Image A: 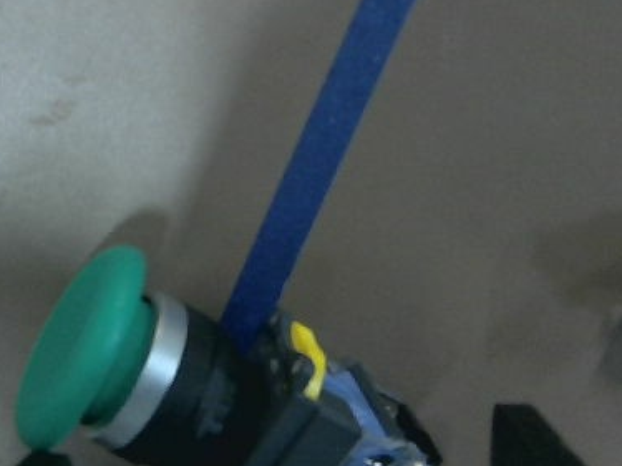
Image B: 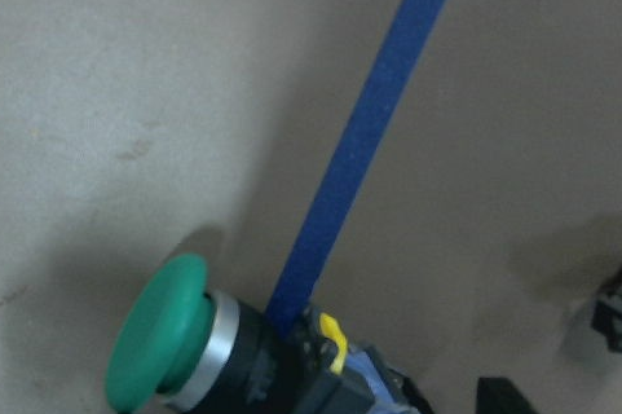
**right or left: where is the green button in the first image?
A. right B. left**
B

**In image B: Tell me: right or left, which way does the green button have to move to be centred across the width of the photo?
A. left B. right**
B

